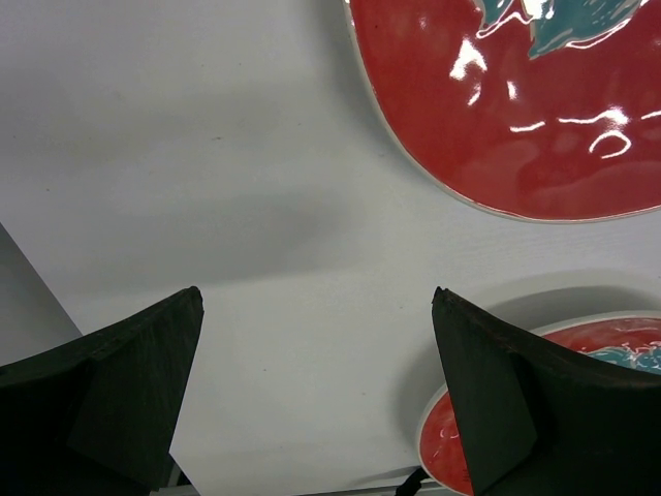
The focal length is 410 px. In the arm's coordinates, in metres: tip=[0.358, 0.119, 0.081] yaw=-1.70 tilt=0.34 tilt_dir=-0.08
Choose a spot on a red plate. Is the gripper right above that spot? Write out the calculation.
Red plate: pixel (524, 102)
Going straight down, the gripper lands at: (323, 213)
Offset right in the picture ≈ 0.086 m
Offset up in the picture ≈ 0.058 m
Picture right, in the arm's axes = (cos(yaw), sin(yaw)) = (cos(-1.70), sin(-1.70)) = (-0.129, -0.992)
Picture up, in the arm's axes = (-sin(yaw), cos(yaw)) = (0.992, -0.129)
Move = offset right * picture right + offset up * picture up = 0.086 * (-0.129, -0.992) + 0.058 * (0.992, -0.129) = (0.046, -0.093) m
Target = tip + move = (0.358, 0.119) + (0.046, -0.093) = (0.404, 0.026) m
Distance to move = sqrt(0.046^2 + (-0.093)^2) = 0.104 m
Lined up (within 0.02 m)? 0.104 >= 0.02, so no
